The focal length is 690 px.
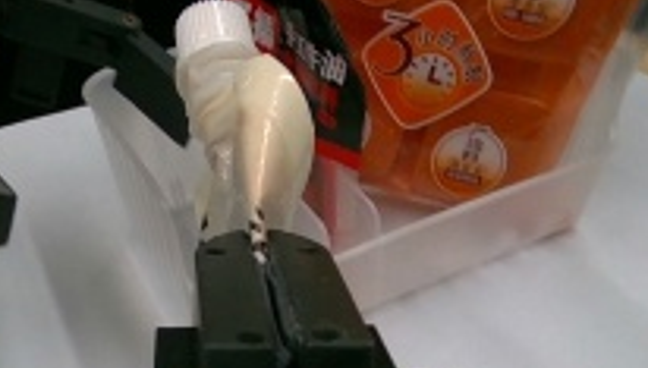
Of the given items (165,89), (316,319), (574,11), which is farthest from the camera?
(574,11)

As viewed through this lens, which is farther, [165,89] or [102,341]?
[102,341]

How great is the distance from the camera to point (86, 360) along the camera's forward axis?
300 mm

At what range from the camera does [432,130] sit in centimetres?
35.5

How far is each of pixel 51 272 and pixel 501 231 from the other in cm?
22.8

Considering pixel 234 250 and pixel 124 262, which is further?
pixel 124 262

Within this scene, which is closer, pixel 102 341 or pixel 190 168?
pixel 102 341

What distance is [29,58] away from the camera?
244mm

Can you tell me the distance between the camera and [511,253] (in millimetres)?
364

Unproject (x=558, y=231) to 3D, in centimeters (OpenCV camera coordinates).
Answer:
(11.6, 2.5, 37.3)

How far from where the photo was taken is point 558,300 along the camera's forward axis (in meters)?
0.34

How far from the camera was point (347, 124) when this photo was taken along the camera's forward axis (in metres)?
0.27

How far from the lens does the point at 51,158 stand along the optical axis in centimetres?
43.3

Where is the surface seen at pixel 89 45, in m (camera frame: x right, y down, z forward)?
(-0.085, -0.050, 0.241)

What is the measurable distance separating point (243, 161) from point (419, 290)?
0.23m

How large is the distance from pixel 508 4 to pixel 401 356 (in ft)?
0.54

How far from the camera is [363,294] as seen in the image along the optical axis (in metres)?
0.31

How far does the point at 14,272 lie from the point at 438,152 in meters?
0.23

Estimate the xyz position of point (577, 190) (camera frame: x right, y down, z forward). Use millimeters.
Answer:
(118, 4, 354)

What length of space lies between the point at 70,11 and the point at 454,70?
0.607 ft

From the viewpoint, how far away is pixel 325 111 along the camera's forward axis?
0.908ft

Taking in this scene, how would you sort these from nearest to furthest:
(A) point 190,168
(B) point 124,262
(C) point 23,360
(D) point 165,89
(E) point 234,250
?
(E) point 234,250 → (D) point 165,89 → (C) point 23,360 → (B) point 124,262 → (A) point 190,168

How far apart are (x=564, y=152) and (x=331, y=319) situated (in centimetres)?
30.0
